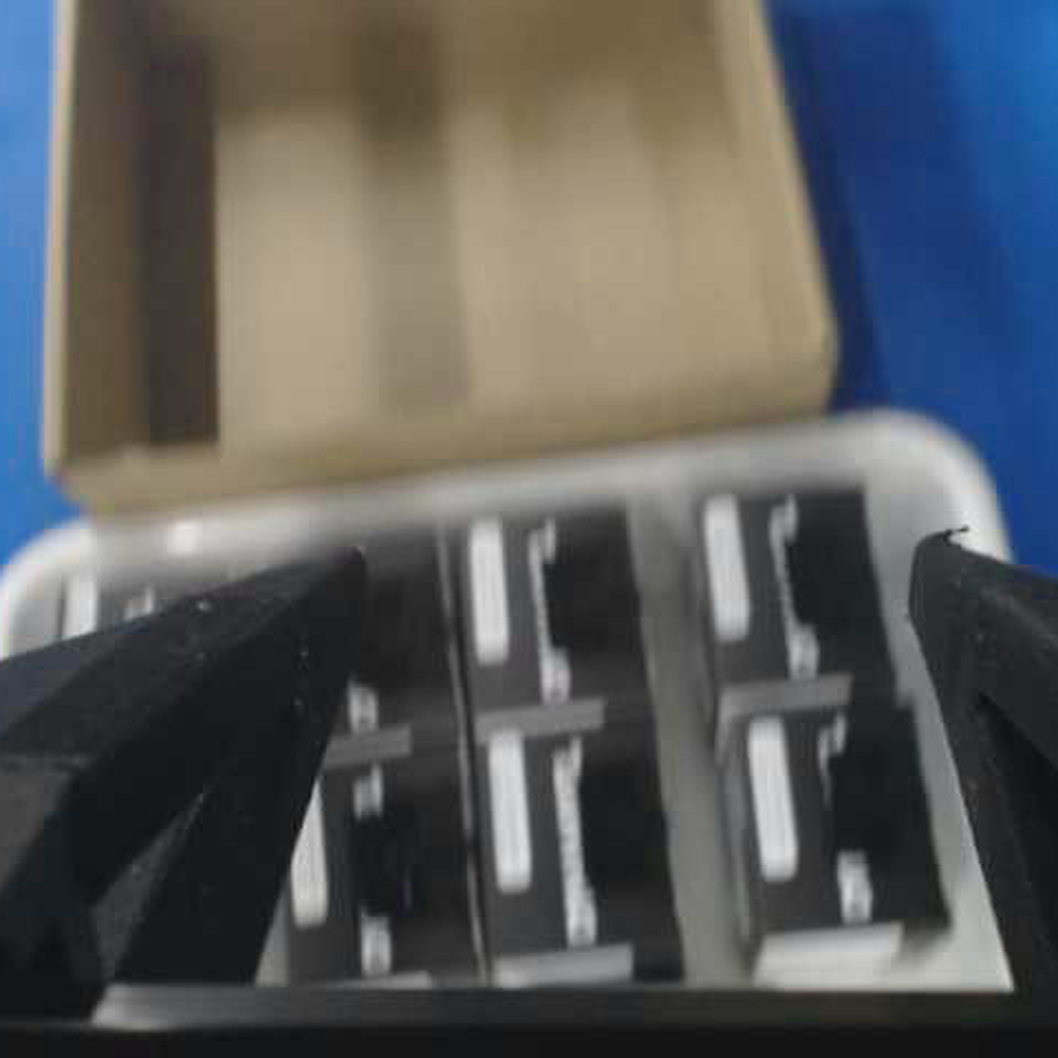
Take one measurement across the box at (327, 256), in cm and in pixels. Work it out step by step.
Real size ~ 22.3 cm
Edges: (49, 256), (816, 256)
Size in the image = 816 - 49 = 767 px
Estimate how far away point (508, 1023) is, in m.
0.073
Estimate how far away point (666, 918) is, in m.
0.342
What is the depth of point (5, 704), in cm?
9.8
